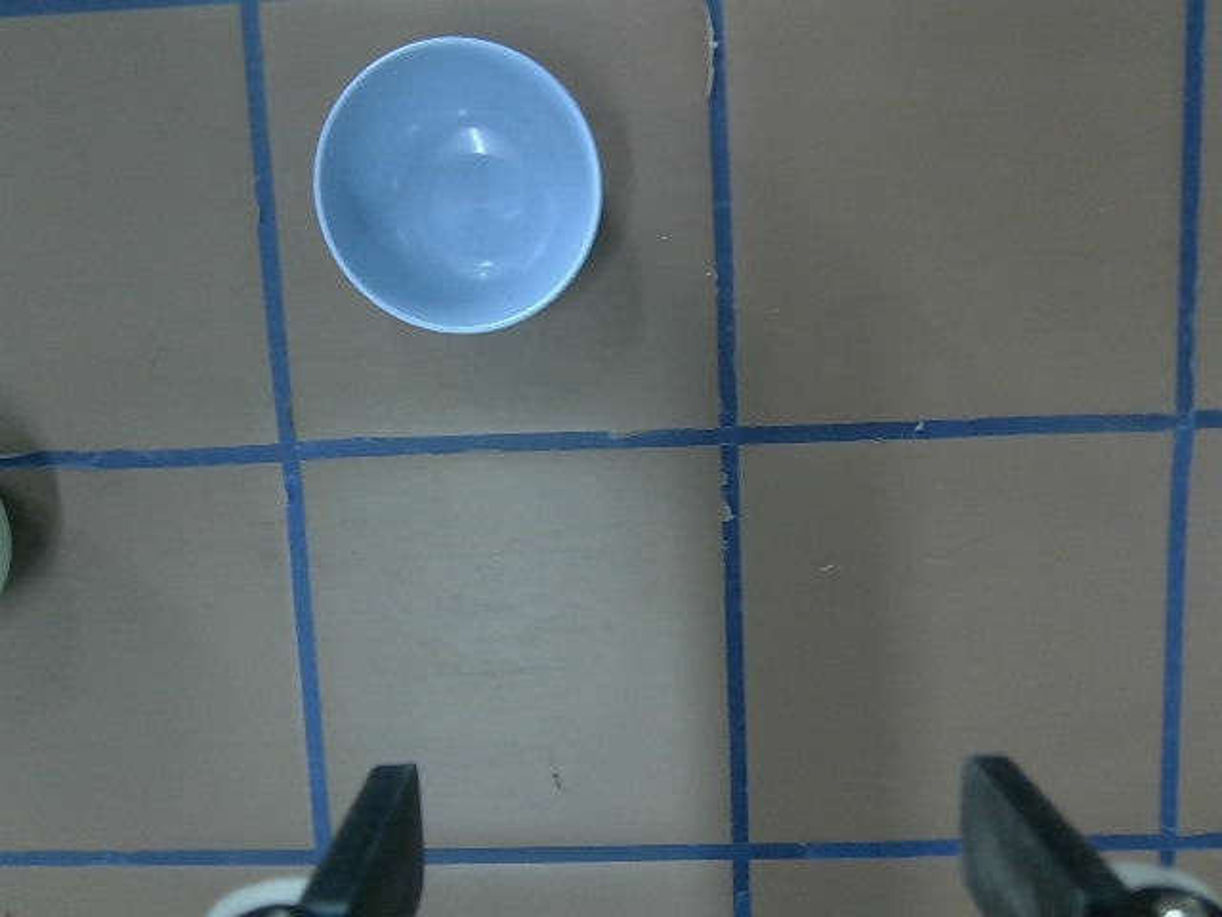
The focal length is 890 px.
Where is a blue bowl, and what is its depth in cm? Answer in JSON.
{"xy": [455, 163], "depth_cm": 45.5}
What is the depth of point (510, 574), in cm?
49.2
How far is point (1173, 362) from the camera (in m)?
0.466
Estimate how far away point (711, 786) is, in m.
0.503
